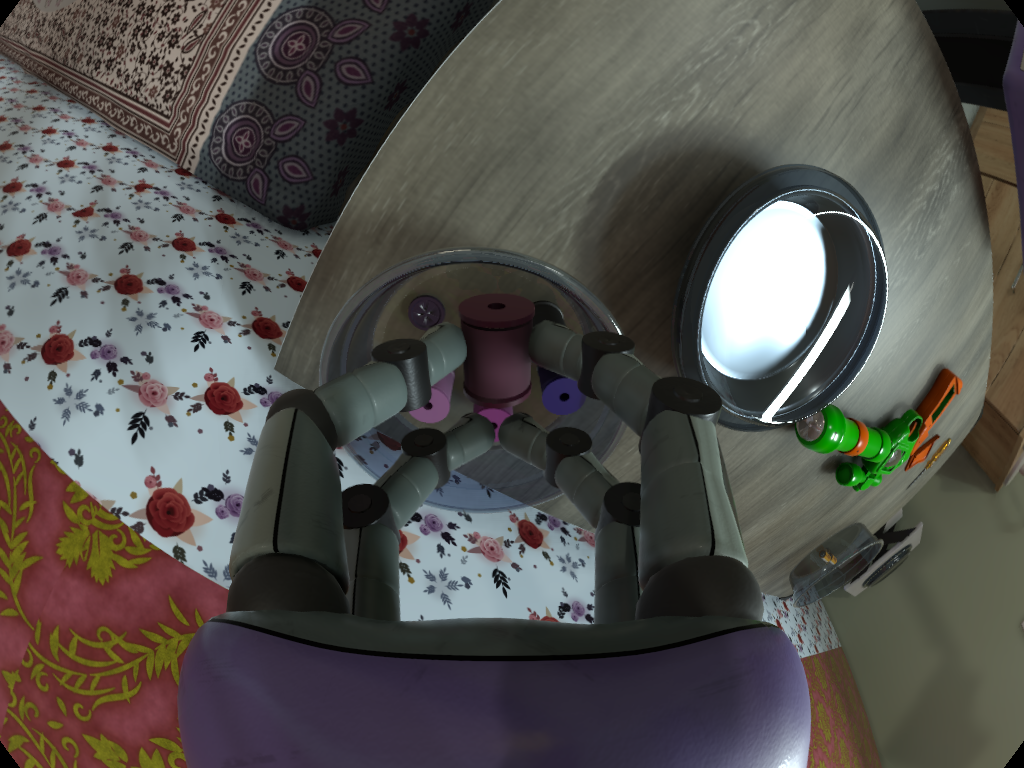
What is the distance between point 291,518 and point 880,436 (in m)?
0.482

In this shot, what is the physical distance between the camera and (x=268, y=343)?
266 millimetres

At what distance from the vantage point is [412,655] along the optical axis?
0.093ft

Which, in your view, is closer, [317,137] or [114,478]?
[114,478]

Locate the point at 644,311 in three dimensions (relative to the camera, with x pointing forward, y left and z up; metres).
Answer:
(0.216, -0.080, 0.044)

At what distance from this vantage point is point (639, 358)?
0.234m

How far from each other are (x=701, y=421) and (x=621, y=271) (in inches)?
5.90

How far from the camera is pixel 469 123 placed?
15.6 cm

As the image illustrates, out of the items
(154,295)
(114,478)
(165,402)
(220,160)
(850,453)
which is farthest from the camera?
(220,160)

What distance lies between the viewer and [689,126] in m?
0.154

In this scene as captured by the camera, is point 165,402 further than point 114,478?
Yes

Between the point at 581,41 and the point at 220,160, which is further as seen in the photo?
the point at 220,160

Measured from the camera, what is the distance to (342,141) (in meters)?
0.344

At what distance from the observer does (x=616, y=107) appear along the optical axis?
0.497 feet

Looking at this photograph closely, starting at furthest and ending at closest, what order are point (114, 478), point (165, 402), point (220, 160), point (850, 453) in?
point (220, 160)
point (850, 453)
point (165, 402)
point (114, 478)

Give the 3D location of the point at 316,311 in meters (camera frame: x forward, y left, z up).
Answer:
(0.208, 0.121, 0.045)

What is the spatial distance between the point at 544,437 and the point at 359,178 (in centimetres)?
54.2

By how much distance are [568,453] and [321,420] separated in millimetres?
77

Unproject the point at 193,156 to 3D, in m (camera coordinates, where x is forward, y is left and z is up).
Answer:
(0.307, 0.425, 0.304)

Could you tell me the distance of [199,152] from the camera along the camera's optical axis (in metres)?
0.302

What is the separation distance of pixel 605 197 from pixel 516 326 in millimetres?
114

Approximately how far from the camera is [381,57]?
28.4 centimetres

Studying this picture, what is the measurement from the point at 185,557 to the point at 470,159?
25.1 centimetres
